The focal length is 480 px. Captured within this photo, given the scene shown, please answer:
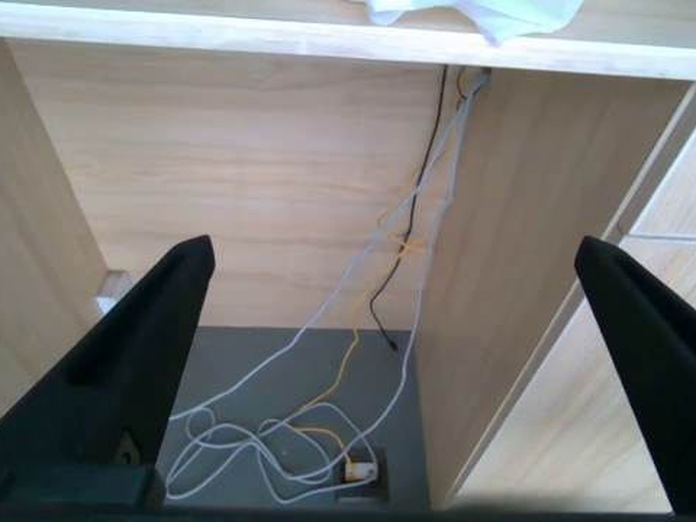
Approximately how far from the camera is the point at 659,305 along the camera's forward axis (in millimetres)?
107

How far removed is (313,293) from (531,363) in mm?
713

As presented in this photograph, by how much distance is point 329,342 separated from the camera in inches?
49.67

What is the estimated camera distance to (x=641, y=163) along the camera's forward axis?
357mm

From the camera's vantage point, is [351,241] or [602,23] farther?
[351,241]

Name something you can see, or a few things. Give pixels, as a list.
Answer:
- floor cables (276, 444)

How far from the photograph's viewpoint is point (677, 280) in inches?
15.69

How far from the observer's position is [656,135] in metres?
0.341

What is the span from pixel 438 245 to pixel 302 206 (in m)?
0.293

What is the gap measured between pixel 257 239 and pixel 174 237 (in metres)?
0.181

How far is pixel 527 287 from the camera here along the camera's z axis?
56.3 cm

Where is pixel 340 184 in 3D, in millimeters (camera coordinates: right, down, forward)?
(-14, -148, 969)

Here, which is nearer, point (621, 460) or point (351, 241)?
point (621, 460)

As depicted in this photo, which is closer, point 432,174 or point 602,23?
point 602,23

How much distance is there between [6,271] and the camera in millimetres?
803

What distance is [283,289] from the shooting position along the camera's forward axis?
1.191 metres

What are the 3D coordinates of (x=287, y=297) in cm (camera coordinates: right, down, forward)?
(-14.6, 9.3, 121.4)

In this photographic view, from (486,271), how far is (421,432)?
55.0 cm
